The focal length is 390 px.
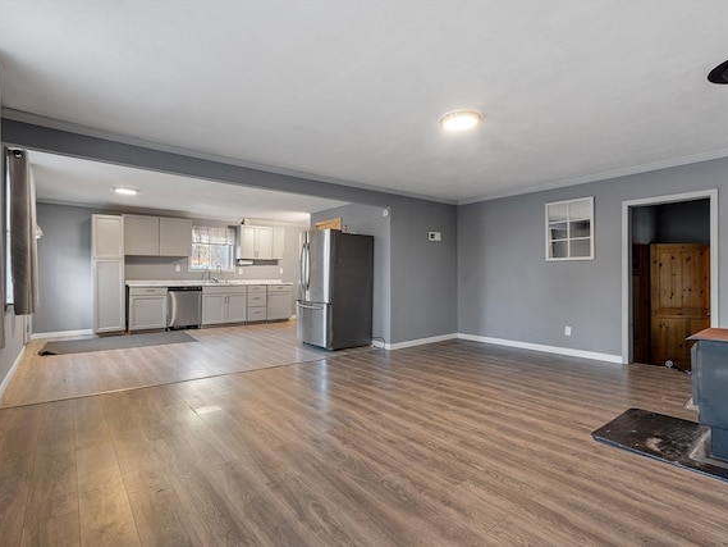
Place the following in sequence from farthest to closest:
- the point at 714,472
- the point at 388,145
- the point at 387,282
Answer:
the point at 387,282
the point at 388,145
the point at 714,472

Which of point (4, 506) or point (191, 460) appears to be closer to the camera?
point (4, 506)

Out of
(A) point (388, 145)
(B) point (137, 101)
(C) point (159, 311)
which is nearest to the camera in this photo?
(B) point (137, 101)

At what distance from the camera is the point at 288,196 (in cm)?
608

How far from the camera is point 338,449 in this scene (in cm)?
248

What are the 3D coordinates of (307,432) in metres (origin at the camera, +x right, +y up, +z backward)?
(-0.39, -1.10, -2.73)

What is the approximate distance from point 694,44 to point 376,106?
1.82 m

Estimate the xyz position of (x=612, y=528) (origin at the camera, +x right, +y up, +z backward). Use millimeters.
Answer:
(1076, -1104, -1705)

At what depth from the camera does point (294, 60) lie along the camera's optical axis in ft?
7.35

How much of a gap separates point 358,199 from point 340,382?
97.8 inches

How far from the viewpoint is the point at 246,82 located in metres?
2.51

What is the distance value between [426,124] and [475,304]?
3.82 metres

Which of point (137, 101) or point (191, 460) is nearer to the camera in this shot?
point (191, 460)

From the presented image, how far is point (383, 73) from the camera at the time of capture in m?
2.37

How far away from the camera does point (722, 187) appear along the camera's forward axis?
3948 millimetres

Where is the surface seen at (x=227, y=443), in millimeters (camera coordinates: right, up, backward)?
(-884, -1099, -2542)

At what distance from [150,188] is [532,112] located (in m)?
5.18

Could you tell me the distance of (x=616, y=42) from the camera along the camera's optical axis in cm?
206

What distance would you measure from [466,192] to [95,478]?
207 inches

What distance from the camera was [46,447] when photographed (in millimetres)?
2491

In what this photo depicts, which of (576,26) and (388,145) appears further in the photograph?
(388,145)

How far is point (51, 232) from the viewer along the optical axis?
21.7 feet

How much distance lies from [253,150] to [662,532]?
392 cm
